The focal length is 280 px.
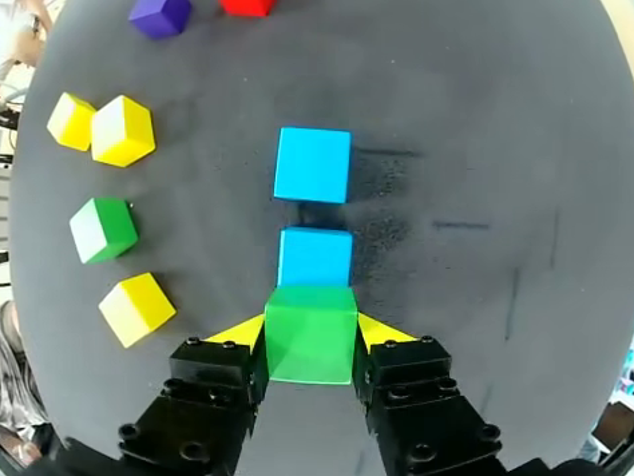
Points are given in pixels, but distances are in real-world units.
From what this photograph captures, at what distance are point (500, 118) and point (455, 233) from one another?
76mm

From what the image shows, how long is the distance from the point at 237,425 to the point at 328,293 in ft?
0.190

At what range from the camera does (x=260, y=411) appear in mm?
153

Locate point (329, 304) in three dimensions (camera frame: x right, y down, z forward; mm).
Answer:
(4, 22, 92)

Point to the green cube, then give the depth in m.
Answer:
(309, 337), 0.088 m

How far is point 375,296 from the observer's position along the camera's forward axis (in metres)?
0.142

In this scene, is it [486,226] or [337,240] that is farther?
[486,226]

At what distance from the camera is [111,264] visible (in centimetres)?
15.5

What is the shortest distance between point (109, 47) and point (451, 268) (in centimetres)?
30.2

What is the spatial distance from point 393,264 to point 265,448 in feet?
0.510

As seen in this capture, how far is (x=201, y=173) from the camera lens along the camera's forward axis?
0.146m

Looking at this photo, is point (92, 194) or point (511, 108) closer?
point (511, 108)

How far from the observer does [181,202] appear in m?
0.148

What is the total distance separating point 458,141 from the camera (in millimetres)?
133

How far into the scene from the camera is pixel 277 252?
14.5 centimetres

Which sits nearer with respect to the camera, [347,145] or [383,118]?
[347,145]

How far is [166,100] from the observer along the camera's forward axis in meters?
0.145

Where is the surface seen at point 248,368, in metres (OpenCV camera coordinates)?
(-0.019, 0.036, 0.071)
